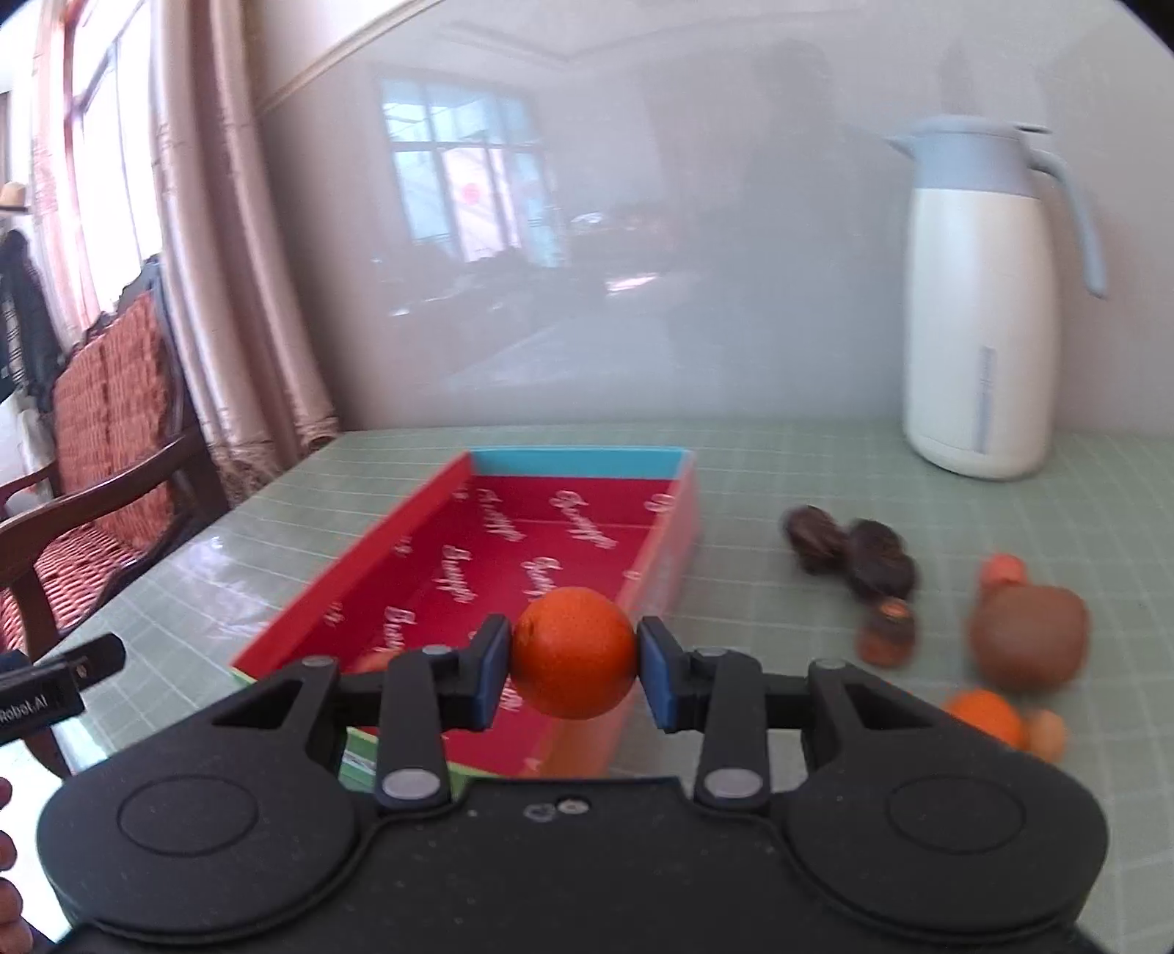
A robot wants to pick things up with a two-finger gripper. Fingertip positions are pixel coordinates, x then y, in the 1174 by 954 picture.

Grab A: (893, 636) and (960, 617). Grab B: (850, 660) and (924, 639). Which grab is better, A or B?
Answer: B

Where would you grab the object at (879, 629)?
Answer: [[839, 634], [934, 655]]

